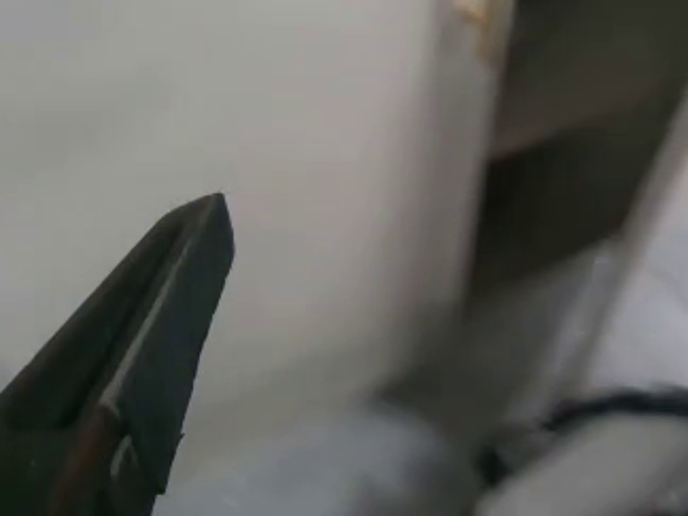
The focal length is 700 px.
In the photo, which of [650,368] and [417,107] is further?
[650,368]

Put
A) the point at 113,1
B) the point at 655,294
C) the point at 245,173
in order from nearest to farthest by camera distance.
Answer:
the point at 113,1 < the point at 245,173 < the point at 655,294

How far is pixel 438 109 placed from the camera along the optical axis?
1.892 ft

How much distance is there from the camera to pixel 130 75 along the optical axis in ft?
1.391

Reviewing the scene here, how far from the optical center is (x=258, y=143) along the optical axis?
1.668 feet

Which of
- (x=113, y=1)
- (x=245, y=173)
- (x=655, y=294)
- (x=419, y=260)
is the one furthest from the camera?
(x=655, y=294)

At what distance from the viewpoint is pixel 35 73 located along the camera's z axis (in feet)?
1.300

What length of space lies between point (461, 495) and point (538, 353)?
0.753 feet

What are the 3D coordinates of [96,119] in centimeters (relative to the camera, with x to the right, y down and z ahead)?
(-14.6, -8.3, 43.4)

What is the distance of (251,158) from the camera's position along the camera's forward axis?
1.689 feet

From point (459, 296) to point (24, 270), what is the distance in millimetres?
510

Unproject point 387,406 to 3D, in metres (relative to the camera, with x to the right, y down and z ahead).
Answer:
(0.056, 0.189, 0.883)

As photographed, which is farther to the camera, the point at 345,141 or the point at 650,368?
the point at 650,368

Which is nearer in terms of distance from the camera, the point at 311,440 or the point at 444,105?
the point at 444,105

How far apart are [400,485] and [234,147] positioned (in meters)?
0.493

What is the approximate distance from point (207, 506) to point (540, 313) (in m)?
0.501

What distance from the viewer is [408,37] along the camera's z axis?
1.654 feet

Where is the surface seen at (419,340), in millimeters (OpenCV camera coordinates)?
(96, 105, 872)

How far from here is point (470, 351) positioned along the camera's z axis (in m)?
0.926

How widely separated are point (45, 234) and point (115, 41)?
5.62 inches

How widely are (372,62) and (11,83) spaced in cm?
23.2

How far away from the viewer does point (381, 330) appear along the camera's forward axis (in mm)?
793

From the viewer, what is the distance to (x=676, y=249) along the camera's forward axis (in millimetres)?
1030
